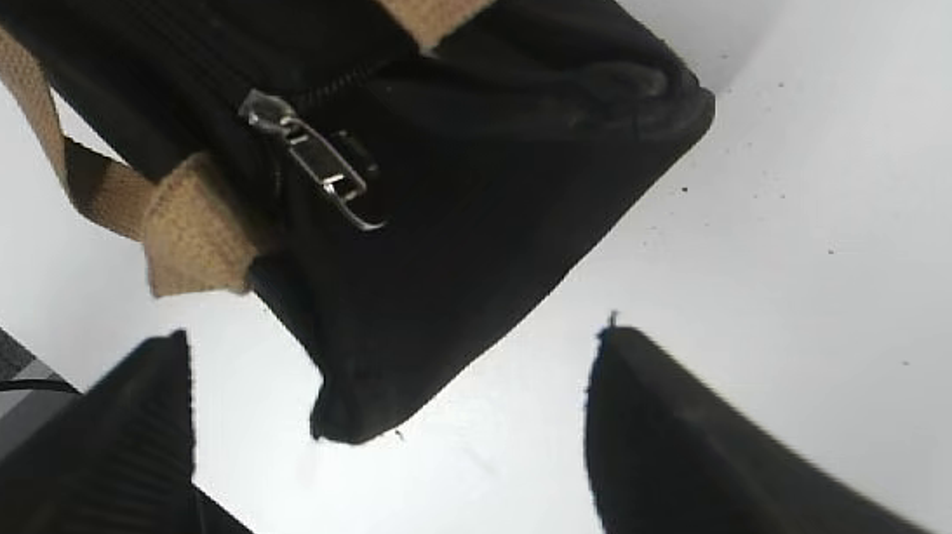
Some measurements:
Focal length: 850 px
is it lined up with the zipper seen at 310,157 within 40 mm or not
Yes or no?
Yes.
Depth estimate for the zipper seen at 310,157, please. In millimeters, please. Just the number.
174
